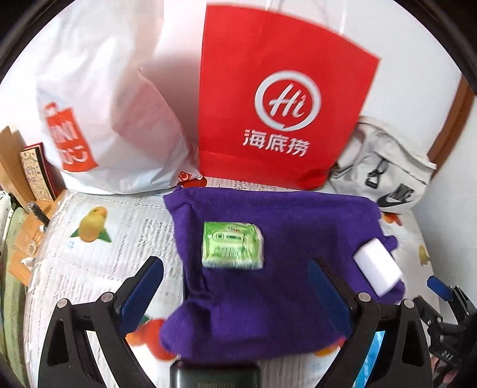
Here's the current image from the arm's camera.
**Question:** How wide do my fingers need to spread to hold the green packet in cm?
**Answer:** approx. 7.3 cm

**Question:** distance camera the white sponge block
Use cm.
**Answer:** approx. 21.0 cm

**Question:** Let me check the distance from the purple towel at (235, 315) to the white sponge block at (373, 259). Use cm.
**Answer:** approx. 21.4 cm

